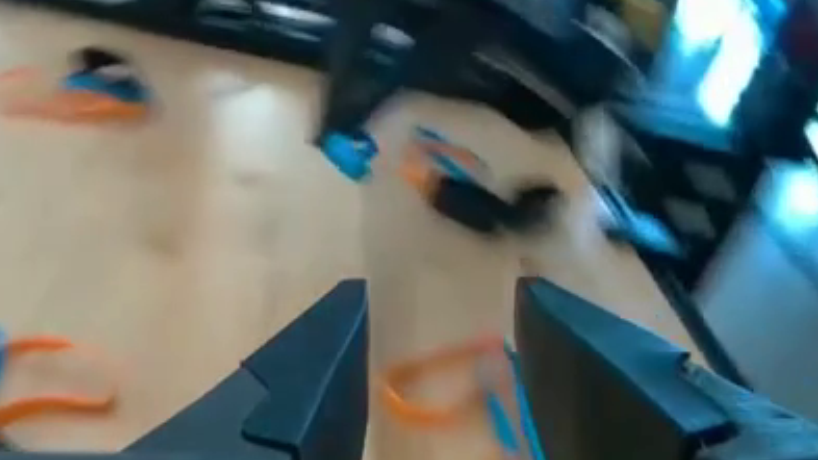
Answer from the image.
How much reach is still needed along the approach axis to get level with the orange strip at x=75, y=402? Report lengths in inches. 4.1 inches
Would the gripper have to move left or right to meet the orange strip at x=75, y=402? Left
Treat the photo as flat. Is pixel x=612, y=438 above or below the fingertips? Below
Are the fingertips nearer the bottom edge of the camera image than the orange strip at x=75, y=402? No
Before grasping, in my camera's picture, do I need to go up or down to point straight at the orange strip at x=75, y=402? Down
